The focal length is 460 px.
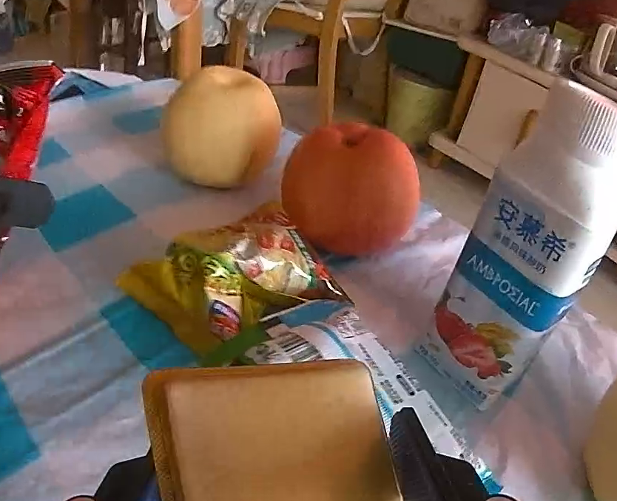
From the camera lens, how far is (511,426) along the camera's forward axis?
6.98 inches

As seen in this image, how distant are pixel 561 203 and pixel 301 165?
0.457ft

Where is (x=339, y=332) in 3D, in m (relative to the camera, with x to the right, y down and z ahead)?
(0.012, 0.032, 0.174)

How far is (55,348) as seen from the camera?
179mm

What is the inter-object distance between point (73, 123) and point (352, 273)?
30.0 centimetres

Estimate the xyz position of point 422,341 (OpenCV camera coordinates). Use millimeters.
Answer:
(53, 42, 205)

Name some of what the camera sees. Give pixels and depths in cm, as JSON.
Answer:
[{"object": "tan square tray", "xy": [284, 489], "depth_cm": 8.6}, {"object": "yellow-green snack wrapper", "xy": [240, 275], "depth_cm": 19.1}, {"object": "blue-white wrapper", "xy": [336, 341], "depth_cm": 16.8}]

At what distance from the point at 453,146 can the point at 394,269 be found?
1174 millimetres

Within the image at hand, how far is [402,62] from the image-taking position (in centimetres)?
141.3

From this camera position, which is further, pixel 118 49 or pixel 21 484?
pixel 118 49

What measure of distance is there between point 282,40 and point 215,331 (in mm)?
1690

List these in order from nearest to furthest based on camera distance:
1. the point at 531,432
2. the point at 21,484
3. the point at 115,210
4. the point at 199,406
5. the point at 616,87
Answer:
1. the point at 199,406
2. the point at 21,484
3. the point at 531,432
4. the point at 115,210
5. the point at 616,87

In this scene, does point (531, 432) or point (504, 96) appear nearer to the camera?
point (531, 432)

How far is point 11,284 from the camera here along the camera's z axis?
0.671 feet

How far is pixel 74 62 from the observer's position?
1901 mm

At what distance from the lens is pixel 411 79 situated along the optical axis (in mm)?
1397

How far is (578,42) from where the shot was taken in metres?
1.021

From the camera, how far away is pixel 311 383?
10.3 centimetres
